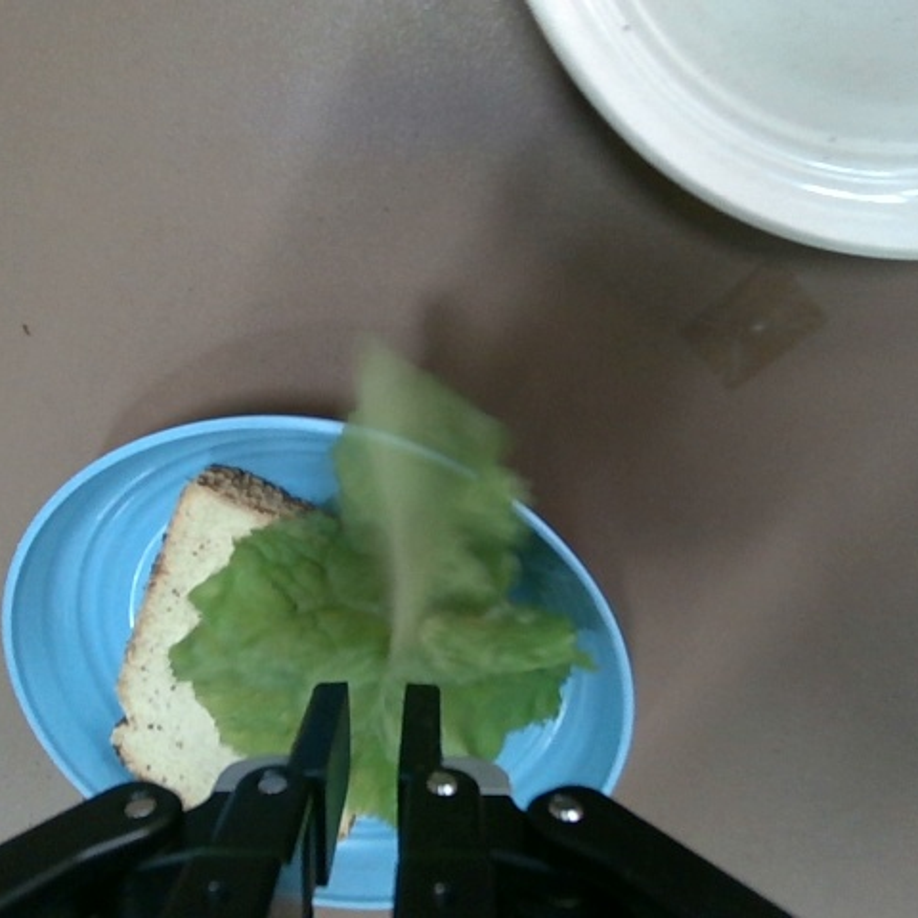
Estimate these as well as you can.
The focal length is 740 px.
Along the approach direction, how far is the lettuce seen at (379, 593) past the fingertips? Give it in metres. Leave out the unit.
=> 0.036
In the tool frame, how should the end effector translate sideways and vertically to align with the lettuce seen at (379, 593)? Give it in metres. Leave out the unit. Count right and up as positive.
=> (-0.002, 0.021)
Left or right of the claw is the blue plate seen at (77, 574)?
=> left
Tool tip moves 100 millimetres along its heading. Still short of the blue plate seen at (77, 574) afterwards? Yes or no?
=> No
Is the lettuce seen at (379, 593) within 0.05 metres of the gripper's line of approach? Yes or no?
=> Yes
